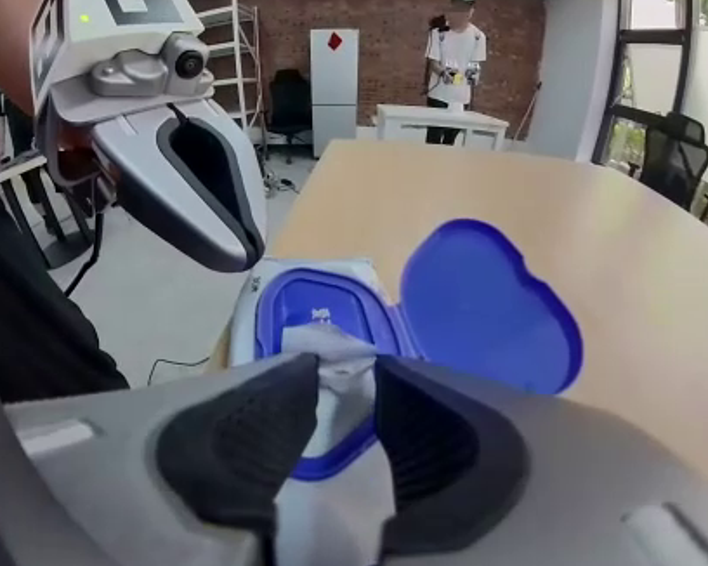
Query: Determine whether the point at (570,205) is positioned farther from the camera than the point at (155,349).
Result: No.
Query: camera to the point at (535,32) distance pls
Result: 7.0 ft.
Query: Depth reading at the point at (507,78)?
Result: 8.7 ft.
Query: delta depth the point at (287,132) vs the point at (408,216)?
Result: 8.3 ft.
